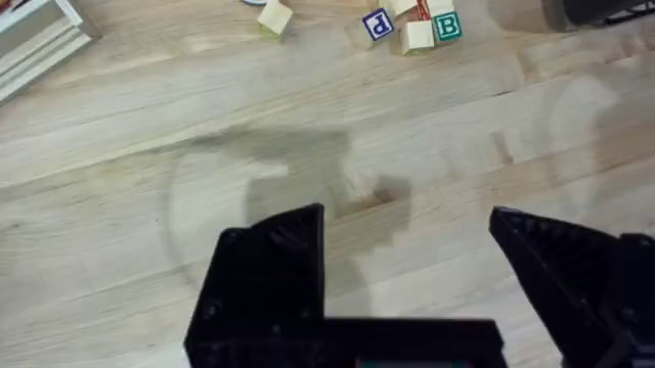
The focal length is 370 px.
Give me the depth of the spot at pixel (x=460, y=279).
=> 46.9 centimetres
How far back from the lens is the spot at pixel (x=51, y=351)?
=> 41.4 centimetres
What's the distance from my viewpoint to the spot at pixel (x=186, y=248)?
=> 43.0 centimetres
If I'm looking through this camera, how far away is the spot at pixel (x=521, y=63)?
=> 47.6 centimetres
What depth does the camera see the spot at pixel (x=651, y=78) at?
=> 49.8 centimetres
